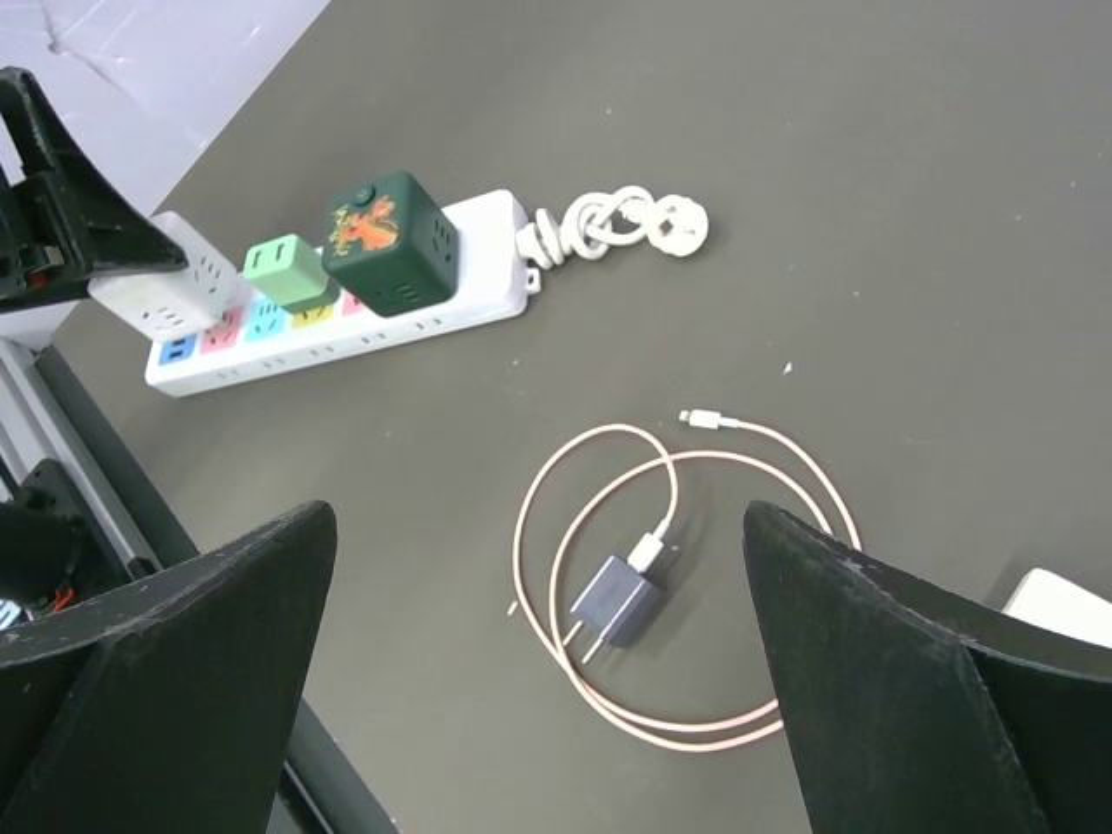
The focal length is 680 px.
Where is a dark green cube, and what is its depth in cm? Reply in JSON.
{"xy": [391, 251], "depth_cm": 36.1}
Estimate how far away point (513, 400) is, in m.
0.400
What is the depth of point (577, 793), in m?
0.307
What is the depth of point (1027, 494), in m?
0.282
